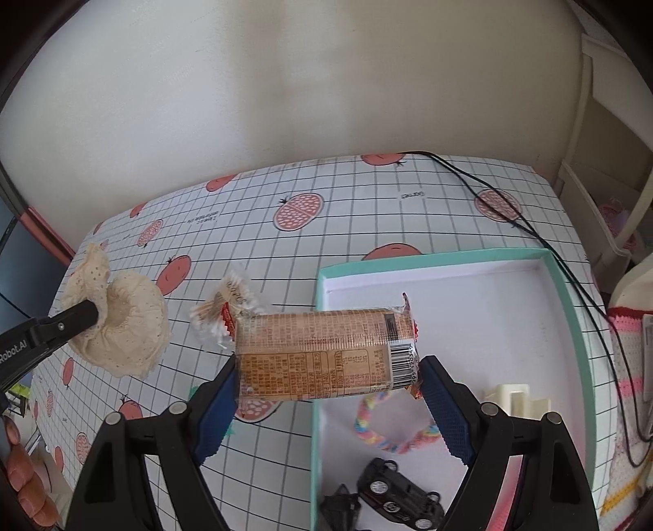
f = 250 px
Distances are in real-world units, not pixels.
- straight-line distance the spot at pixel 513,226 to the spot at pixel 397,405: 24 centimeters
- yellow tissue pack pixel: not visible
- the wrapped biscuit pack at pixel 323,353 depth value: 10 centimeters
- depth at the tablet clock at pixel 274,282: not in the image
